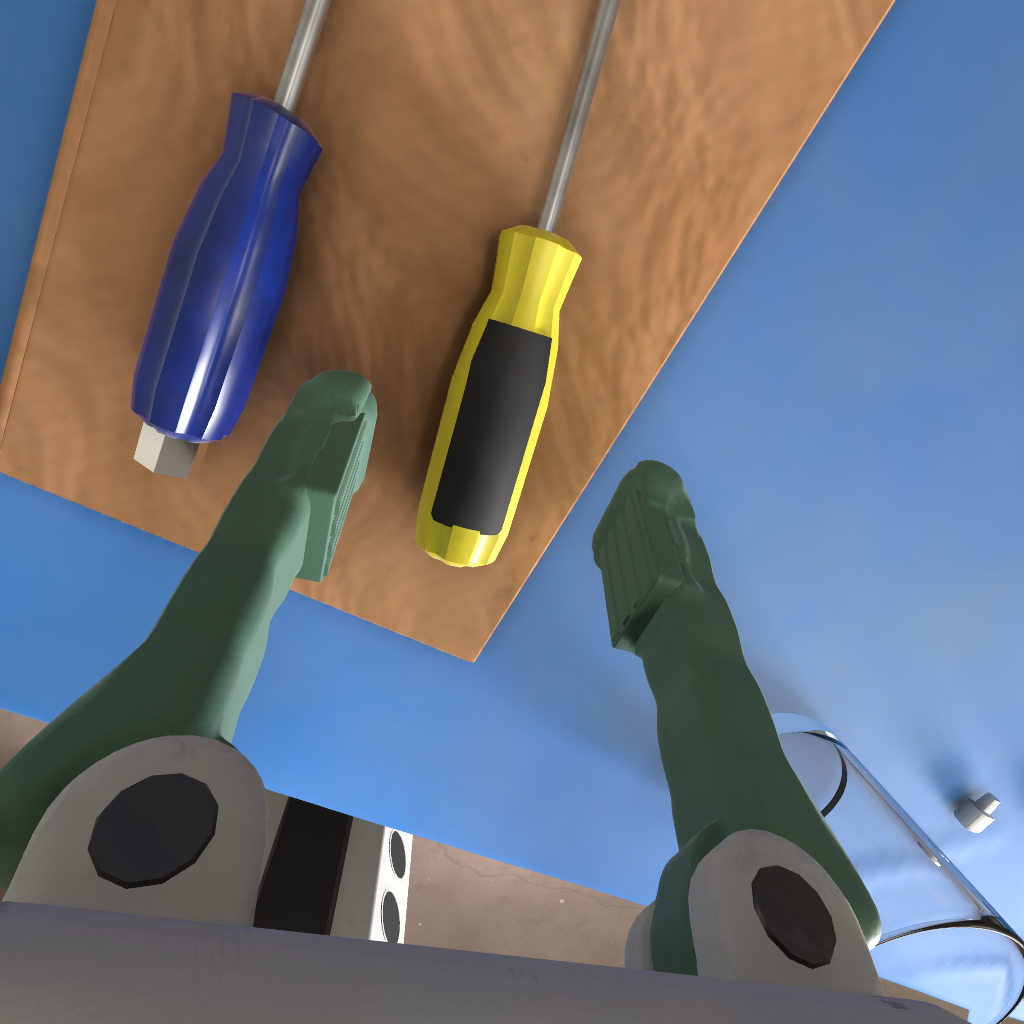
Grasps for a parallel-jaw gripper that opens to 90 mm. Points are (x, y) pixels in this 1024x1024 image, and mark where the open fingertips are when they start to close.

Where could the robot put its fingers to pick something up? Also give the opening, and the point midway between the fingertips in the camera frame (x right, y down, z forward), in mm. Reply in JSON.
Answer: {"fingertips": [[925, 830], [1017, 772]], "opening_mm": 51, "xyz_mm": [227, 144, 281]}

